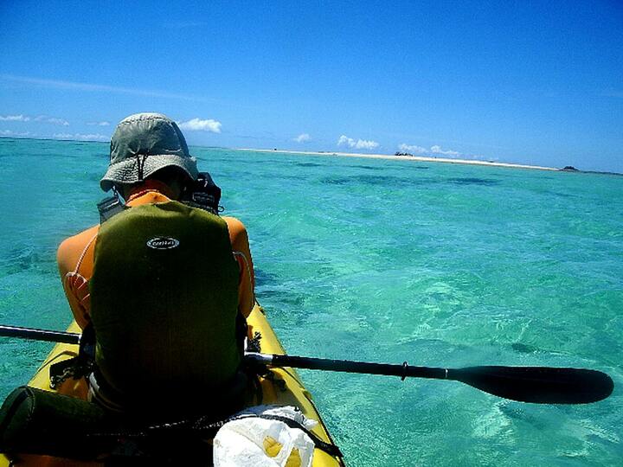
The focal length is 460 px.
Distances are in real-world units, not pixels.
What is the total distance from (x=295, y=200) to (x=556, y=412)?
16.6 metres

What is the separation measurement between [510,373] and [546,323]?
490 cm

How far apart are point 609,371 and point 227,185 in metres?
23.6

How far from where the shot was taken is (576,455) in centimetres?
407

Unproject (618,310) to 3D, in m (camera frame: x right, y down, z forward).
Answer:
(5.13, 1.30, 7.73)

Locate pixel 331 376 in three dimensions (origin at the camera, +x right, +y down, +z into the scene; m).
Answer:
(0.22, 1.57, 5.08)

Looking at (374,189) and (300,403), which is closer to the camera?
(300,403)

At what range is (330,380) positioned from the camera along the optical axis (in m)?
4.99

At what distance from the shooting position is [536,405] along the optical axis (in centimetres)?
472

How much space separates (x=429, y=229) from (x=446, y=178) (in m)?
33.5

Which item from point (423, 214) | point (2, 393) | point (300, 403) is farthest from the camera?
point (423, 214)

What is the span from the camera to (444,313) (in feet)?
23.9

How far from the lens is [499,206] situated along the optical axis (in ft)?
75.4

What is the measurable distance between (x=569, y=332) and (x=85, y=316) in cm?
676

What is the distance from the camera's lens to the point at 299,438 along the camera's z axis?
160cm

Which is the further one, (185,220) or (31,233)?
(31,233)

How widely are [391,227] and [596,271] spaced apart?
20.2 ft

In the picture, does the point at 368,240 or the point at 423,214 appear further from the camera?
the point at 423,214

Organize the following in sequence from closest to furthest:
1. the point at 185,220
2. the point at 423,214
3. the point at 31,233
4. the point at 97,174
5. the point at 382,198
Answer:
1. the point at 185,220
2. the point at 31,233
3. the point at 423,214
4. the point at 382,198
5. the point at 97,174

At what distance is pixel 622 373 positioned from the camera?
5570 mm

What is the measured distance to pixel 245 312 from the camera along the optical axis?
240 centimetres

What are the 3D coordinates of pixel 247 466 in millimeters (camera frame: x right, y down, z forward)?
(-198, 727, 1441)

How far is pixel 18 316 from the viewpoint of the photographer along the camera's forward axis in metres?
6.27
